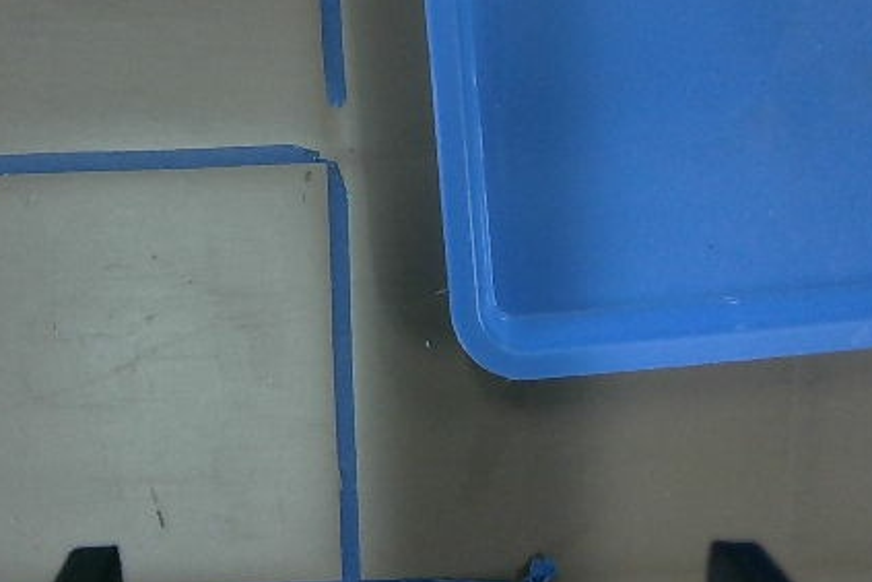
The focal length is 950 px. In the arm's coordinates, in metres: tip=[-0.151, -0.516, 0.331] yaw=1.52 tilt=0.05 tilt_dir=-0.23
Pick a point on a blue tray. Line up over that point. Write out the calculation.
Blue tray: pixel (714, 11)
Going straight down, the gripper lands at: (375, 222)
Gap right in the image ≈ 0.169 m
Gap up in the image ≈ 0.106 m
Image right, in the arm's axes = (cos(yaw), sin(yaw)) = (cos(1.52), sin(1.52)) = (0.051, 0.999)
Image up, in the arm's axes = (-sin(yaw), cos(yaw)) = (-0.999, 0.051)
Move = gap right × image right + gap up × image up = 0.169 × (0.051, 0.999) + 0.106 × (-0.999, 0.051) = (-0.097, 0.174) m
Goal = tip + move = (-0.151, -0.516) + (-0.097, 0.174) = (-0.248, -0.342) m
Length of the move = √((-0.097)² + 0.174²) = 0.199 m
Lined up before moving (within 0.02 m)? 0.199 ≥ 0.02, so no
